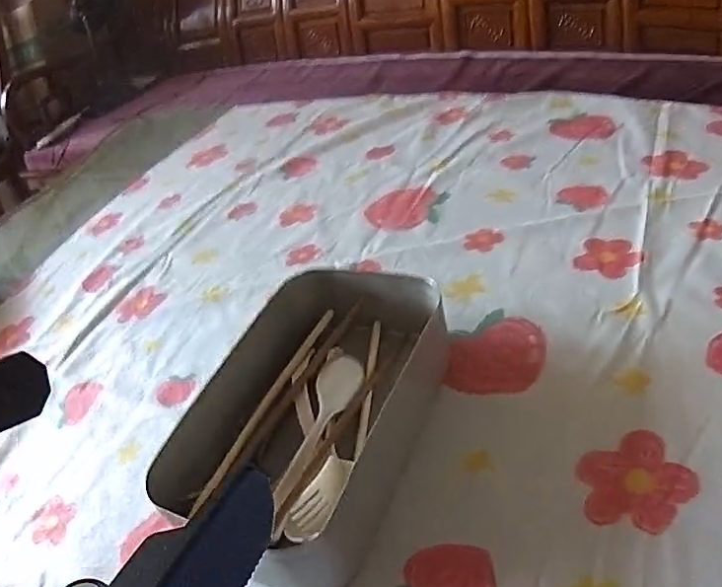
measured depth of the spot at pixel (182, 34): 182.7 centimeters
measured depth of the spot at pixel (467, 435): 35.5 centimeters
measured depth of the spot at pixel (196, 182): 77.4 centimeters
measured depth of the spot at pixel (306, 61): 161.4 centimeters
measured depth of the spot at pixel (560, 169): 58.6 centimeters
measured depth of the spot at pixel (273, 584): 29.7 centimeters
